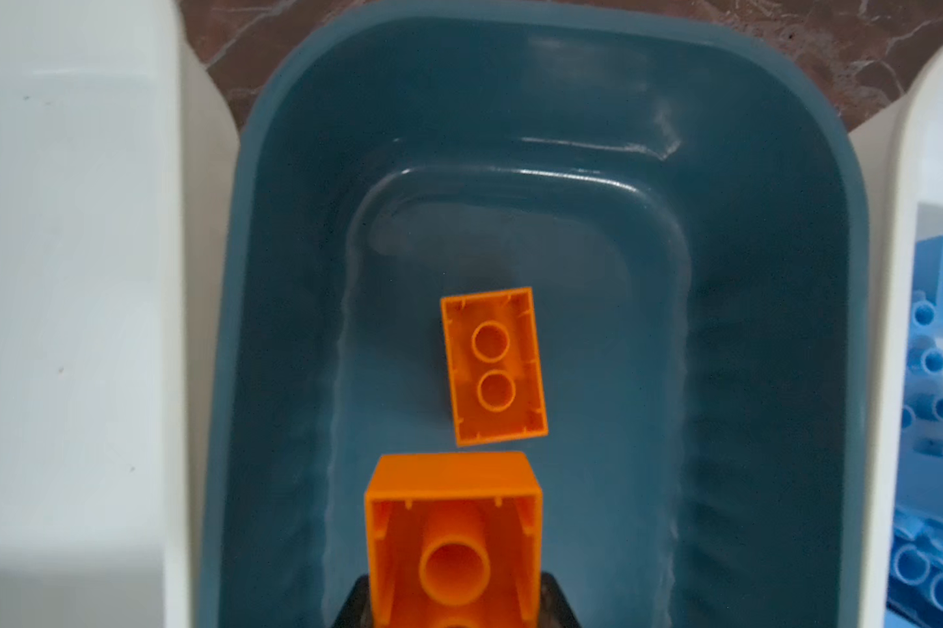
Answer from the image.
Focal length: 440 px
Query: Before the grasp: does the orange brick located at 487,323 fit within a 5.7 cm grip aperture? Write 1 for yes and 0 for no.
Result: 1
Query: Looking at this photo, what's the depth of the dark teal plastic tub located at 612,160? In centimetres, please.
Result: about 16.2 cm
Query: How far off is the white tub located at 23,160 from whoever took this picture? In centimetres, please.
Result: about 16.7 cm
